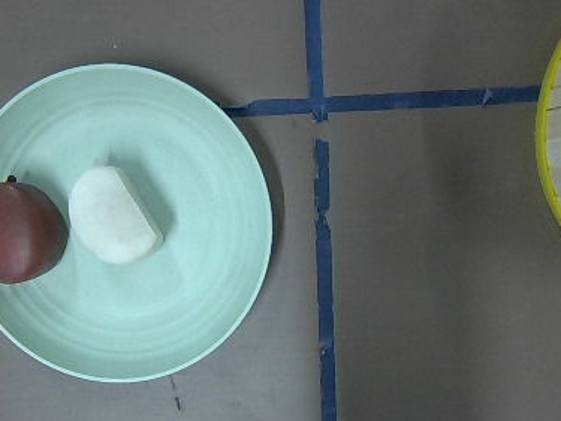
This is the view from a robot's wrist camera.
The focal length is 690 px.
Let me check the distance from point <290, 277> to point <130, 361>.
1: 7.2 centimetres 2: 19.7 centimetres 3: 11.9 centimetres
3
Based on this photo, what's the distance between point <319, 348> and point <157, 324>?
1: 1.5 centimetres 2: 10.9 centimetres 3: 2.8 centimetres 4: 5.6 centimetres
2
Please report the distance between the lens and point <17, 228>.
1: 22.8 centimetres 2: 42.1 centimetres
2
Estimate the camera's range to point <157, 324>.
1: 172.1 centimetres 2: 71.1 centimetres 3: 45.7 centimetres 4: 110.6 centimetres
3
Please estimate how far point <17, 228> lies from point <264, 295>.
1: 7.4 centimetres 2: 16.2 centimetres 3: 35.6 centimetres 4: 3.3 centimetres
2
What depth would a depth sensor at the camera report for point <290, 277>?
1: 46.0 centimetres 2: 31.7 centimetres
1
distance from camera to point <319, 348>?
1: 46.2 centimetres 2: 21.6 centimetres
1
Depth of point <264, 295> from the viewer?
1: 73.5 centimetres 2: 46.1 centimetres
2
